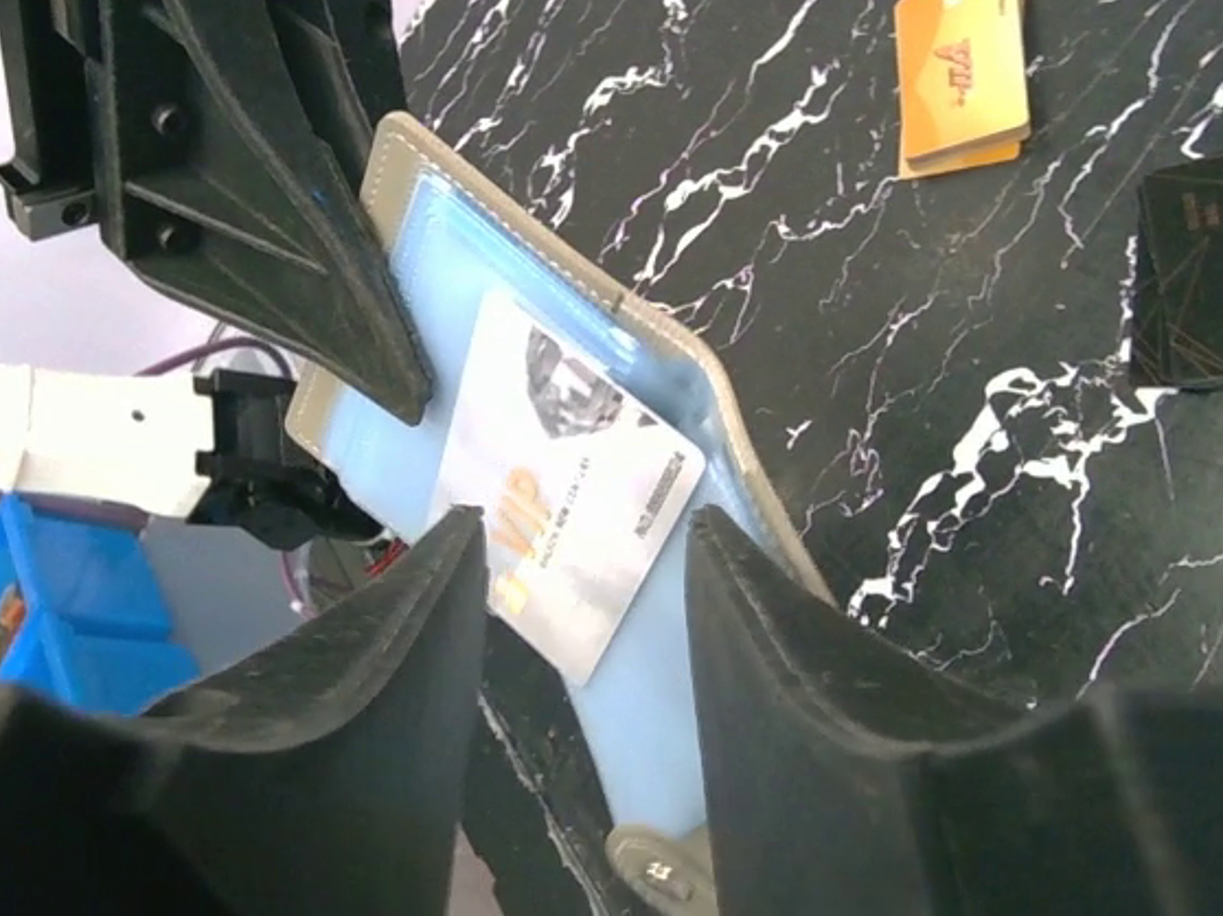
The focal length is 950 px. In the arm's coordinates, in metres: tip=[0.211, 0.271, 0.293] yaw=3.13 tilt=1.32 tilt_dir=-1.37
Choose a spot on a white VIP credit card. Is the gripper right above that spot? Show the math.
White VIP credit card: at (586, 489)
Going straight down, the gripper lands at: (1064, 659)
Error right in the picture ≈ -0.021 m
Error up in the picture ≈ 0.015 m
Picture right, in the arm's axes = (cos(yaw), sin(yaw)) = (cos(3.13), sin(3.13)) = (-1.000, 0.012)
Picture up, in the arm's axes = (-sin(yaw), cos(yaw)) = (-0.012, -1.000)
Move = error right * picture right + error up * picture up = -0.021 * (-1.000, 0.012) + 0.015 * (-0.012, -1.000) = (0.021, -0.015) m
Target = tip + move = (0.211, 0.271) + (0.021, -0.015) = (0.232, 0.256) m
Distance to move = sqrt(0.021^2 + (-0.015)^2) = 0.026 m
Lined up (within 0.02 m)? 0.026 >= 0.02, so no
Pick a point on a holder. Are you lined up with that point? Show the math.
Holder: at (450, 275)
Going straight down, the gripper lands at: (1064, 659)
Error right in the picture ≈ -0.032 m
Error up in the picture ≈ 0.055 m
Picture right, in the arm's axes = (cos(yaw), sin(yaw)) = (cos(3.13), sin(3.13)) = (-1.000, 0.012)
Picture up, in the arm's axes = (-sin(yaw), cos(yaw)) = (-0.012, -1.000)
Move = error right * picture right + error up * picture up = -0.032 * (-1.000, 0.012) + 0.055 * (-0.012, -1.000) = (0.031, -0.055) m
Target = tip + move = (0.211, 0.271) + (0.031, -0.055) = (0.242, 0.216) m
Distance to move = sqrt(0.031^2 + (-0.055)^2) = 0.063 m
Lined up (within 0.02 m)? 0.063 >= 0.02, so no
